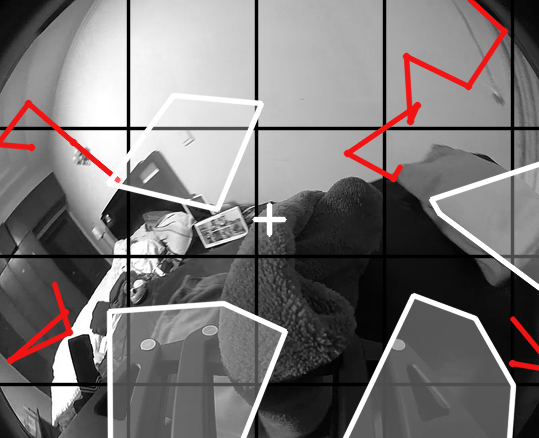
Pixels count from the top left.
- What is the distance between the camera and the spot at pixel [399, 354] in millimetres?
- 60 mm
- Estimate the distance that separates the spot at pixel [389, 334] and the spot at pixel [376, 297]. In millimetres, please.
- 57 mm
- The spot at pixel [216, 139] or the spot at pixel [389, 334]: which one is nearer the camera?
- The spot at pixel [389, 334]
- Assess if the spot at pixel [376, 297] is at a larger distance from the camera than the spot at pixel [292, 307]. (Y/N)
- Y
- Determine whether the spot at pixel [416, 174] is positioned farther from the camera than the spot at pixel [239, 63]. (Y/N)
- N
